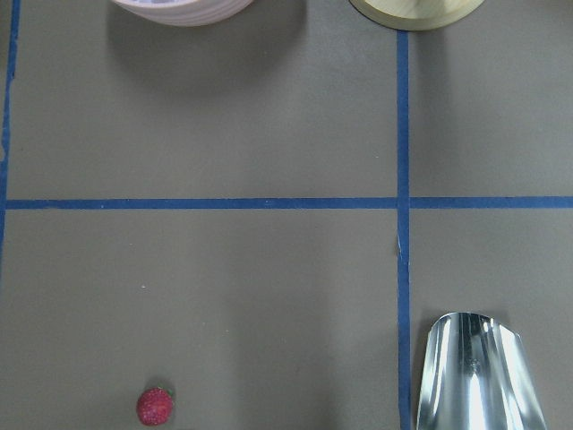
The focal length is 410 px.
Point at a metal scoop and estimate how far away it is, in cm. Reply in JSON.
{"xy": [476, 380], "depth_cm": 33.6}
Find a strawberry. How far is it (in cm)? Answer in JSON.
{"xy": [156, 402], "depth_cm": 36.5}
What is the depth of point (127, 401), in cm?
39.1
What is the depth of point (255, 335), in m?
0.38
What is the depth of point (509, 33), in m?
0.37
